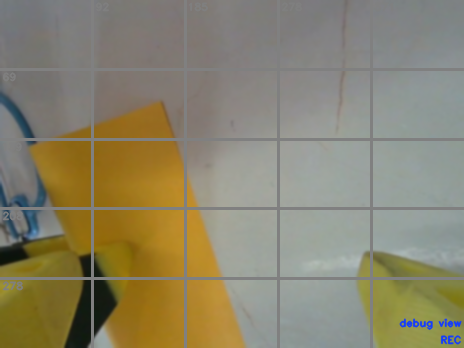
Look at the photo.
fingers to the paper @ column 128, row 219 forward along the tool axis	112 millimeters
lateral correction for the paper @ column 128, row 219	Left
